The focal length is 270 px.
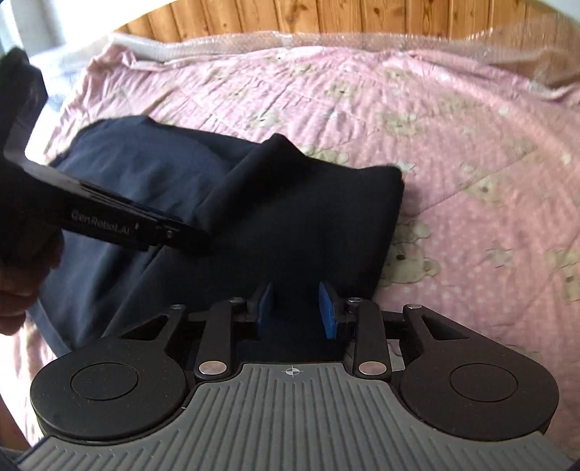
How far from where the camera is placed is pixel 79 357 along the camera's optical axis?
5.1 cm

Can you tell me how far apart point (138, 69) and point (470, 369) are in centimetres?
86.1

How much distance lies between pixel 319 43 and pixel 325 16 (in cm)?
6.5

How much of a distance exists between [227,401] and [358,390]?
2.8 cm

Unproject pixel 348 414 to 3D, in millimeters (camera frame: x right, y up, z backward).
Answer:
(10, -34, -44)

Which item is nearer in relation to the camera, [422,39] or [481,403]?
[481,403]

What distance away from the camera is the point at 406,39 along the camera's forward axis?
0.400 meters

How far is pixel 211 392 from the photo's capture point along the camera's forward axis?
0.049m

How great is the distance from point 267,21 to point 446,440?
642 mm

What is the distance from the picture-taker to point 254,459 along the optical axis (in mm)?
34

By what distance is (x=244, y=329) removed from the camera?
0.087m

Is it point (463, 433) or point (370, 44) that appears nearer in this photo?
point (463, 433)

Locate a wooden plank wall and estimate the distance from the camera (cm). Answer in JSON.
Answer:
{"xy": [253, 18], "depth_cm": 43.1}

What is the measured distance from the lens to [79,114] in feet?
1.746

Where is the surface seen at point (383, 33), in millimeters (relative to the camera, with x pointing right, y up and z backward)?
(170, 405, -405)

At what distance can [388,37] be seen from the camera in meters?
0.409

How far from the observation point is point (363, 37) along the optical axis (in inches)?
16.65
